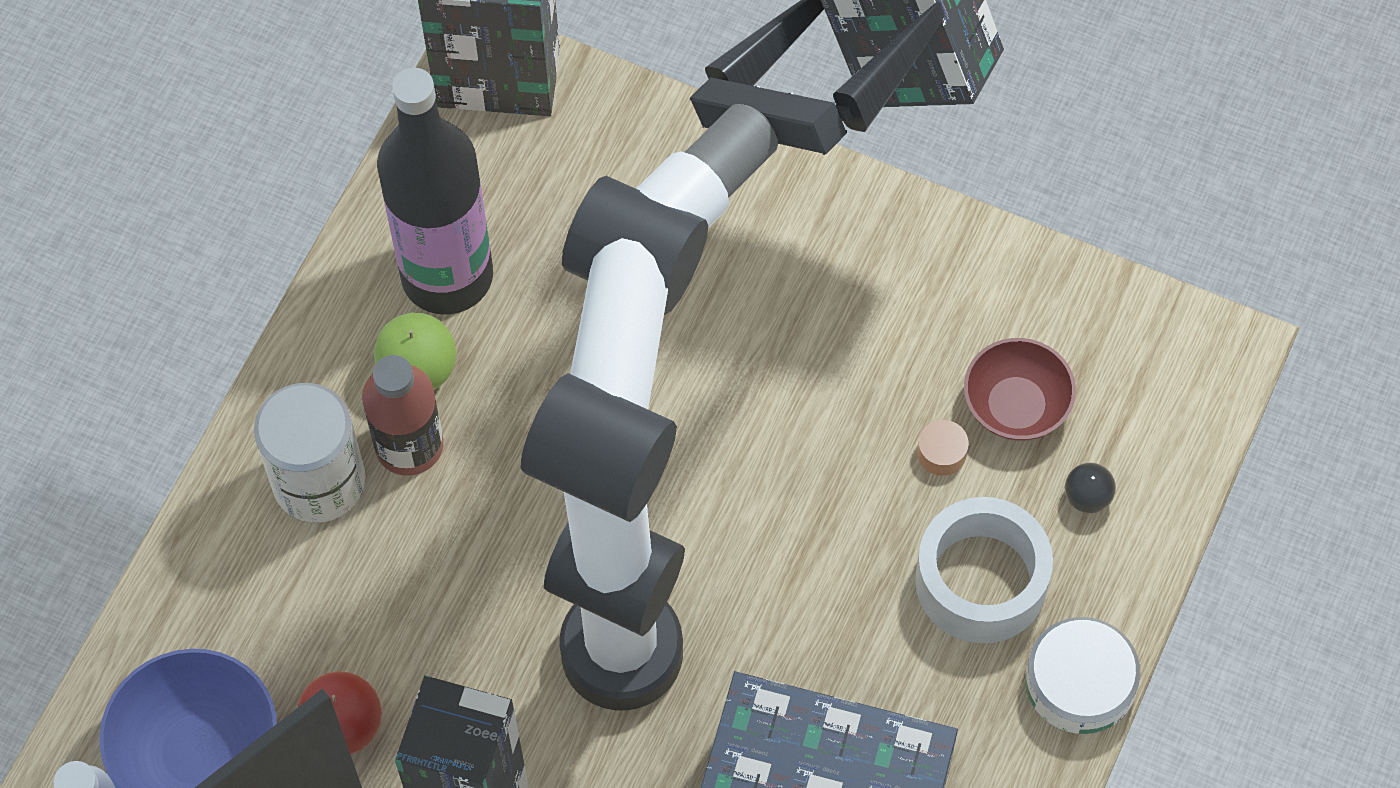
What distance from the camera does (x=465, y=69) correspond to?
100.03 inches

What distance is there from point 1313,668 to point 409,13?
1300 mm

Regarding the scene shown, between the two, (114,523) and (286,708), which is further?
(114,523)

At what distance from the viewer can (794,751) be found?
226.5 centimetres

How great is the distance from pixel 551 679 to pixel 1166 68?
1.547 metres

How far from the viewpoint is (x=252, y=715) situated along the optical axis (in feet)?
7.752

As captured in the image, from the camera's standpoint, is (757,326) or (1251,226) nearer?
(757,326)

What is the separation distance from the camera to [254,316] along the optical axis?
3.527 m

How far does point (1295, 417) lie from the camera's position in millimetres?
3464

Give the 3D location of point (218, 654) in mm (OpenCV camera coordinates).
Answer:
(-364, 197, 2350)

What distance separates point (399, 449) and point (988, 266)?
1.660ft

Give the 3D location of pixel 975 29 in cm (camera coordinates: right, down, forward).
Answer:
(20.3, -26.9, 229.1)

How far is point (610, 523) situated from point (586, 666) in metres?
0.306

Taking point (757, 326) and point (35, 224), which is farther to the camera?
point (35, 224)

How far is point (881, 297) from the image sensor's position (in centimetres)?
252.6

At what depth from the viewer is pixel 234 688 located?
236.7 centimetres

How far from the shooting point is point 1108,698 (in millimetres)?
2344
